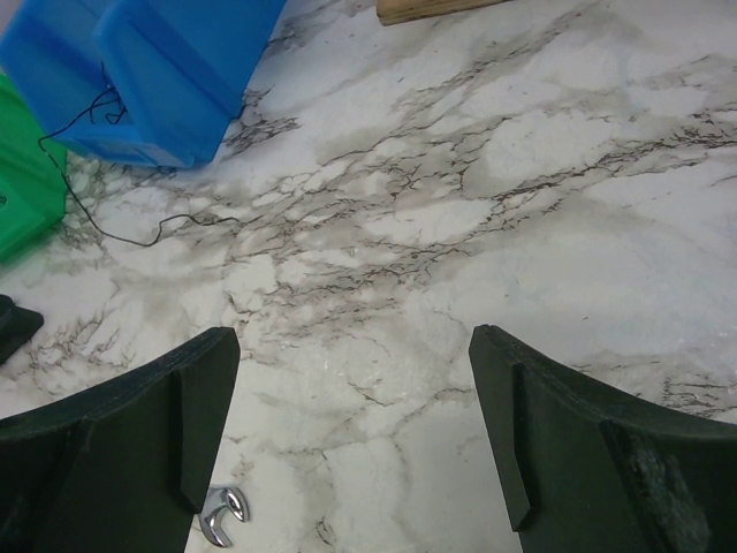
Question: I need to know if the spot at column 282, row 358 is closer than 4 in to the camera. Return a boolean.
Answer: False

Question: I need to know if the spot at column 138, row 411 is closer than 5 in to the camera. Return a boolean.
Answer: True

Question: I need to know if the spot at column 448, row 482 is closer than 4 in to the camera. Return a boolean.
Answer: False

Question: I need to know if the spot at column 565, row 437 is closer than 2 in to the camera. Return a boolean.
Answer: False

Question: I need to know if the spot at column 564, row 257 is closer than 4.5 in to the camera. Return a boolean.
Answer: False

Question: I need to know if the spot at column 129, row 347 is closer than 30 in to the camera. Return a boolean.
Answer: True

